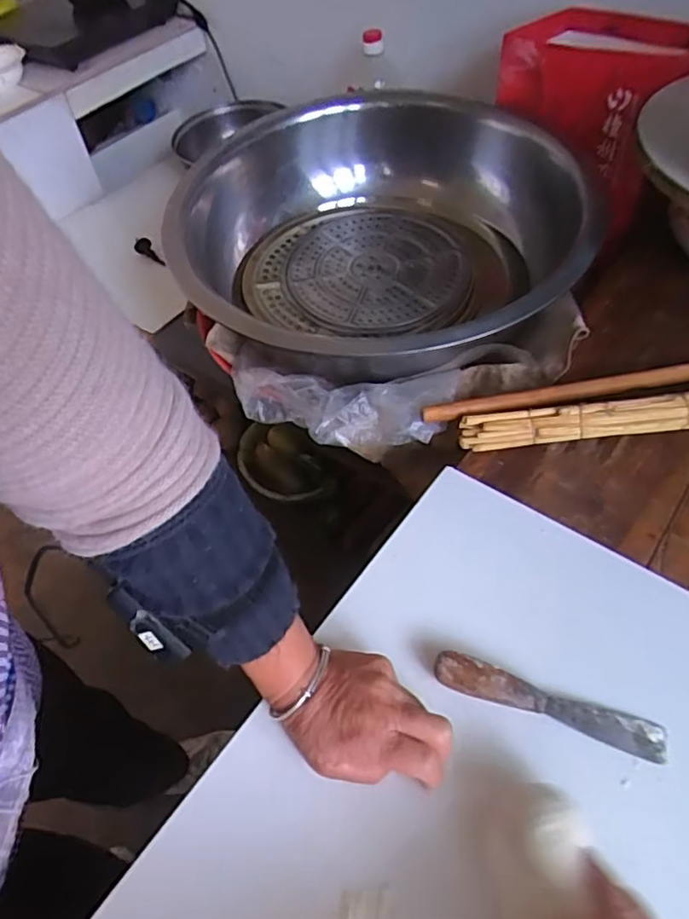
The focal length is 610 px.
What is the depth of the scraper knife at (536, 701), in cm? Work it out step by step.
Edges: (435, 663), (667, 748)
True size parallel to the image plane ≈ 18.0 cm
Size in pixels = sqrt((667 - 435)^2 + (748 - 663)^2) = 247 px
Distance from the camera = focal length * true size / size in pixels = 610 * 18.0 / 247 = 44.5 cm
